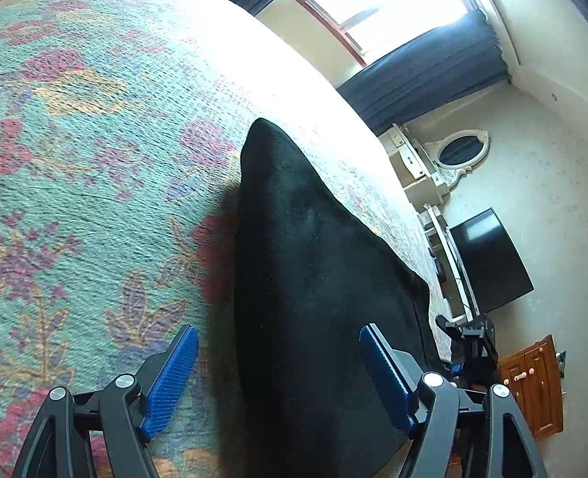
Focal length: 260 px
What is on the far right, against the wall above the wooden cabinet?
A dark TV
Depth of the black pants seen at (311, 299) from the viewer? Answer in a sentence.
From where the picture was taken, the black pants seen at (311, 299) is about 0.149 meters away.
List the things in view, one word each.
Gripper, clothing, bedspread, mirror, television, curtain, window, cabinet
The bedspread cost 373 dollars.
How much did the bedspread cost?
The bedspread cost 373 dollars.
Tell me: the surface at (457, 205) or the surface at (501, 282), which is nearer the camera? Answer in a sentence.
In this photo, of the surface at (457, 205) and the surface at (501, 282), the one closer to the camera is the surface at (501, 282).
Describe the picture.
A robot gripper with blue pads is held over a dark piece of clothing on a floral bedspread, with a mirror, a TV and a window in the room beyond.
